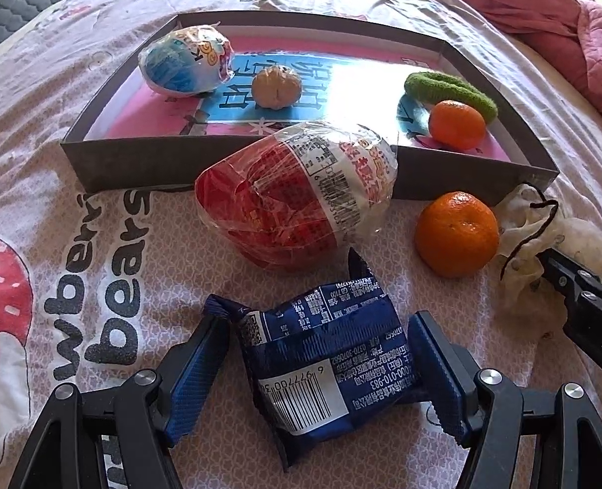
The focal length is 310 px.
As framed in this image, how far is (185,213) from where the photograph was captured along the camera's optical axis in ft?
0.46

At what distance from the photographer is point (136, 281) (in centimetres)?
11.8

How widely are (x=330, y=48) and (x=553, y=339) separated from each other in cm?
30.9

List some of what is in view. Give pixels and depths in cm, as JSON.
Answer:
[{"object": "blue snack packet", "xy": [326, 366], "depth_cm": 9.1}, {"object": "red-and-white wrapped egg", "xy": [296, 200], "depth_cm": 9.7}, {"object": "grey box", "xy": [152, 165], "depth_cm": 13.4}, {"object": "walnut", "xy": [276, 86], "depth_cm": 16.8}, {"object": "blue wrapped egg", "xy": [184, 62], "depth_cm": 15.2}, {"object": "green scrunchie", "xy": [451, 94], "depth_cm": 18.1}]

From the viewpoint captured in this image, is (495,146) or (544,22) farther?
(544,22)

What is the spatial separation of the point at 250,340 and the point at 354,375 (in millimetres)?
35

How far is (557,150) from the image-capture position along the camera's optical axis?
0.713ft

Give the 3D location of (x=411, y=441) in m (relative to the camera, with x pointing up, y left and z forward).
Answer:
(-0.080, -0.043, 0.099)

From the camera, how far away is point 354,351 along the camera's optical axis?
93mm

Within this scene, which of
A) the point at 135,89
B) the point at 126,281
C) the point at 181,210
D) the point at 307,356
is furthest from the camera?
the point at 135,89

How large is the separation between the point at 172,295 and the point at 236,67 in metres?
0.20

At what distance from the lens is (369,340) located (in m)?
0.10

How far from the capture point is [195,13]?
9.48 inches

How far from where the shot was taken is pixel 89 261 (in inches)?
4.74

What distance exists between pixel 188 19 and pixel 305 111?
20.1cm

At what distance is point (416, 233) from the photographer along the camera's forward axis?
13.8 cm

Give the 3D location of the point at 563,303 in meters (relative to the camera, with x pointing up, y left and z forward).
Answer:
(-0.031, -0.129, 0.109)

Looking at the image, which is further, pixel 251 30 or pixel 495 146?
pixel 251 30
